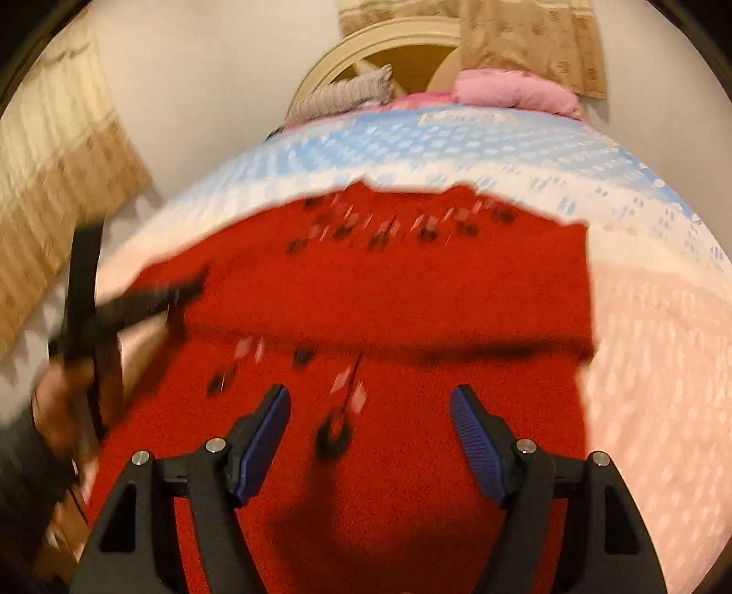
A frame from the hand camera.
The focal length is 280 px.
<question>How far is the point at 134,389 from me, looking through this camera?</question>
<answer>19.7cm</answer>
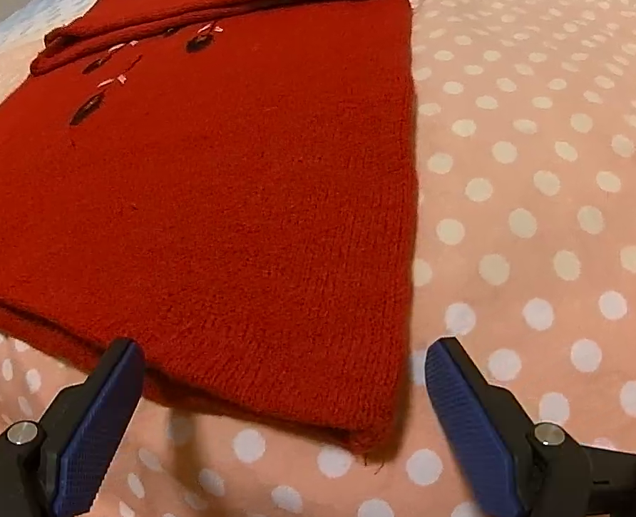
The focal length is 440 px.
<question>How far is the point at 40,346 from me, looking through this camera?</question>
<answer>15.1cm</answer>
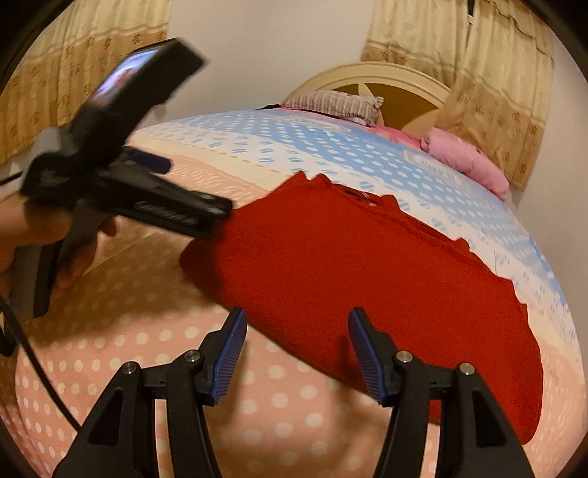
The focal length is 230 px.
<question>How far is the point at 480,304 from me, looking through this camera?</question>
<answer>19.3cm</answer>
